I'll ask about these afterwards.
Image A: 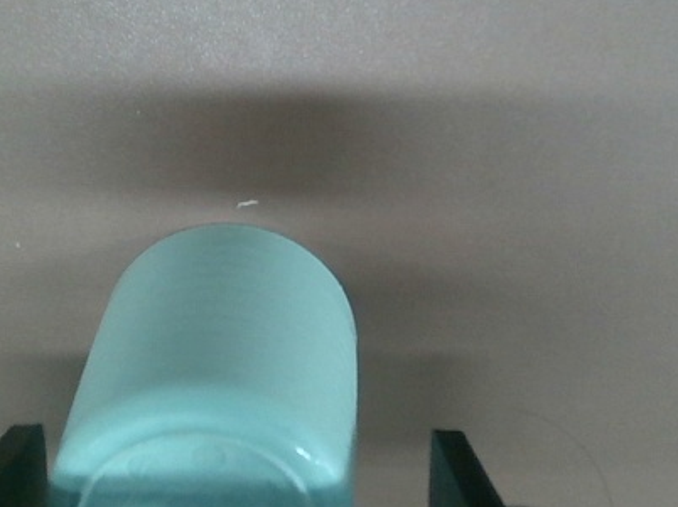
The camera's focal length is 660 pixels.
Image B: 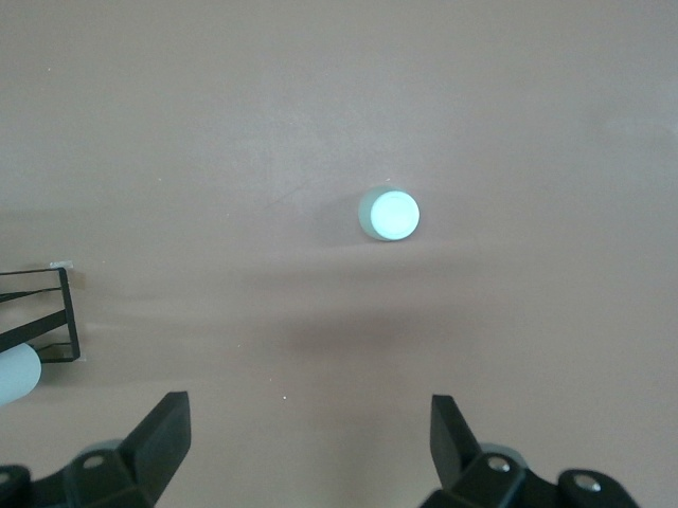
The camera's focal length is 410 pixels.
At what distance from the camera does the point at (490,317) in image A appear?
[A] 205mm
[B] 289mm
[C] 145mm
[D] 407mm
A
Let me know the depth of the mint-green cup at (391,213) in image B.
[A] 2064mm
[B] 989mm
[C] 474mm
C
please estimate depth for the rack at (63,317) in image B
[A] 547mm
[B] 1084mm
A
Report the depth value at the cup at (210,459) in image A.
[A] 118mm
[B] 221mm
A
